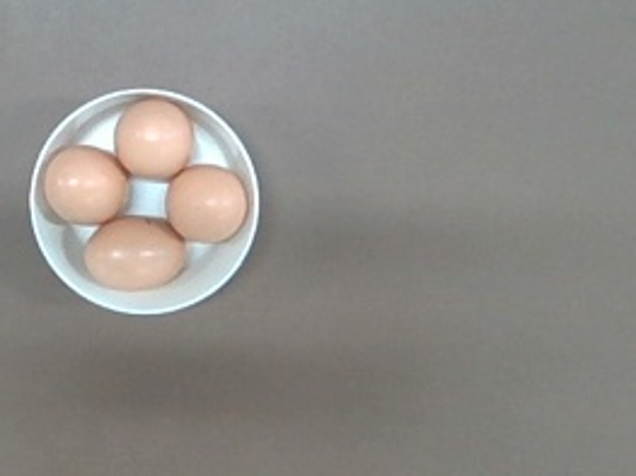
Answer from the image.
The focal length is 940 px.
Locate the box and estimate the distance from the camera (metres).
I can't tell, because I don't see any box.

